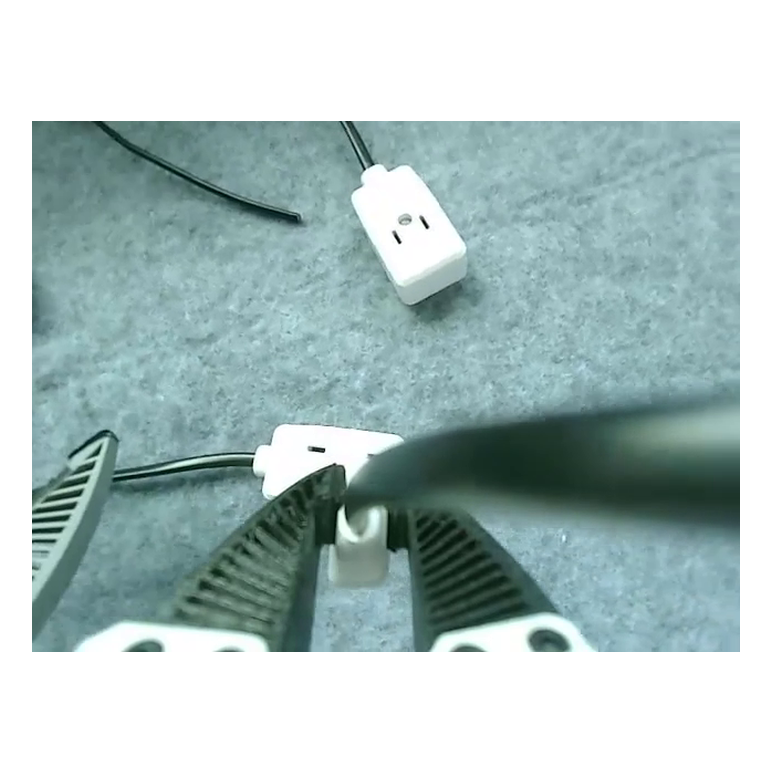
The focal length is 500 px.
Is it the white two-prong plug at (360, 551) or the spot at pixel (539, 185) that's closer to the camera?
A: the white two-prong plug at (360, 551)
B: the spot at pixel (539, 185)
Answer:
A
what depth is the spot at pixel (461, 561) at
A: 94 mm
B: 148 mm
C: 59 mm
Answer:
A
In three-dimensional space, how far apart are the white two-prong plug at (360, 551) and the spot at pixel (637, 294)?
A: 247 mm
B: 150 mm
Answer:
B
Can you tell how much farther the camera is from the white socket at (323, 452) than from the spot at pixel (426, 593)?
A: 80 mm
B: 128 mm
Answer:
A
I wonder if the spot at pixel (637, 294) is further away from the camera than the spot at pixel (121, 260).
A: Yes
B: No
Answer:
B
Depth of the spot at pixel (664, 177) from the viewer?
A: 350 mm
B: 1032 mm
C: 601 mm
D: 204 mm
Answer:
D
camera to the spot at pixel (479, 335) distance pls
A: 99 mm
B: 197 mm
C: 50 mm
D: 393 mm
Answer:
B
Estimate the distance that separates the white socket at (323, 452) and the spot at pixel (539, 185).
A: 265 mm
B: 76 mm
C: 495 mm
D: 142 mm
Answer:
D
